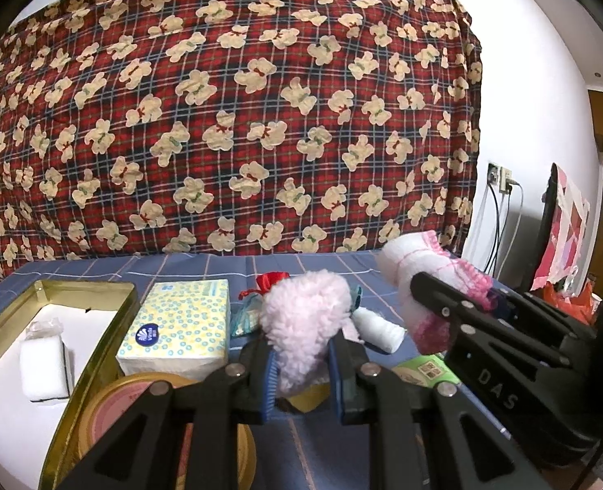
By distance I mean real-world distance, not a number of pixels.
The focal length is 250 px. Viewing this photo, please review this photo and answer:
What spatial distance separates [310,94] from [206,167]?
0.244 m

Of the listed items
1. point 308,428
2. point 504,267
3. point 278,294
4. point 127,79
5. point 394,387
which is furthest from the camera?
point 504,267

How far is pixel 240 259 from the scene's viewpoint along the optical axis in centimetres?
47.7

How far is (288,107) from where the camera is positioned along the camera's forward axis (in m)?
0.426

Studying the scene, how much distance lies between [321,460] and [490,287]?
16.0 centimetres

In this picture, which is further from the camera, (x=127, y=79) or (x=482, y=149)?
(x=482, y=149)

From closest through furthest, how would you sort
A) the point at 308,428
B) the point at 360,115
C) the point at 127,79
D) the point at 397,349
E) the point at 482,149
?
the point at 308,428 < the point at 397,349 < the point at 127,79 < the point at 360,115 < the point at 482,149

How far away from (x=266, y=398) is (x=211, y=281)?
0.216 m

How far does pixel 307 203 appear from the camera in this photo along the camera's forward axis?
1.680 ft

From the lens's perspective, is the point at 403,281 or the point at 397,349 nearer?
the point at 403,281

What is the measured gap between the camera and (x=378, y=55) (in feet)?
1.415

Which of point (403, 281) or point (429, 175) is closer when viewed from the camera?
point (403, 281)

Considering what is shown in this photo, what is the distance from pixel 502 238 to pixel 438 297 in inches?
34.06

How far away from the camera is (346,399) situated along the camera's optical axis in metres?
0.064

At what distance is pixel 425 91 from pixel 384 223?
35.6 centimetres

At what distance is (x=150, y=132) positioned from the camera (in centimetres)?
35.7

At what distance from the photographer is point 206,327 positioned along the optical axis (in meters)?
0.186

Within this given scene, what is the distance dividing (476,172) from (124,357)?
80.3cm

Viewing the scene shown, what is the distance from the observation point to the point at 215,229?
0.471 metres

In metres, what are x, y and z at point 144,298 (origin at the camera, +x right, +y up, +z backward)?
(-0.228, -0.074, -0.305)

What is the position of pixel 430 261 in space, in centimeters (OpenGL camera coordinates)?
(8.7, -1.0, -15.2)

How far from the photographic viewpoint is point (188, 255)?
1.512ft

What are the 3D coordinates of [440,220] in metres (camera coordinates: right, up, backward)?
(0.384, 0.072, -0.614)
